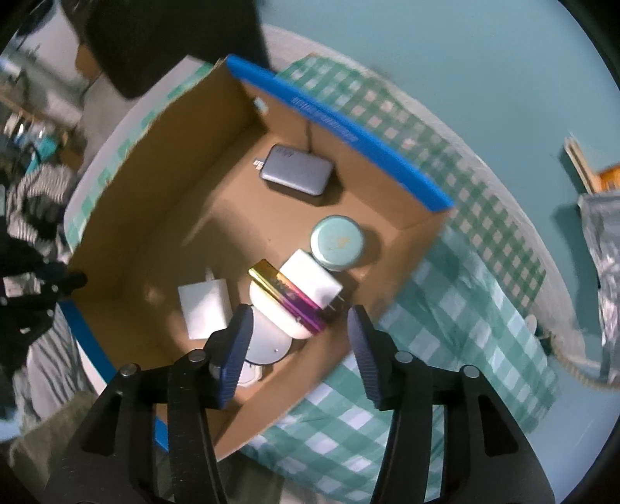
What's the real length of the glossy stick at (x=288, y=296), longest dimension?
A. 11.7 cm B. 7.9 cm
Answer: B.
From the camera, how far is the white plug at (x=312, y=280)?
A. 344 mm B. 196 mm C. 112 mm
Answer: B.
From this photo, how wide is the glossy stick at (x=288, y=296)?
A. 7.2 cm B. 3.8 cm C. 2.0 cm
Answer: C.
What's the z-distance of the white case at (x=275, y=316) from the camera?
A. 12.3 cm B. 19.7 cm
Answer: B.
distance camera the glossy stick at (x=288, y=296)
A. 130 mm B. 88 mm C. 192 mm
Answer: C.
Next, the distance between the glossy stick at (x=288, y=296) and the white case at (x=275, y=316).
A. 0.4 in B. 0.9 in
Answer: B.
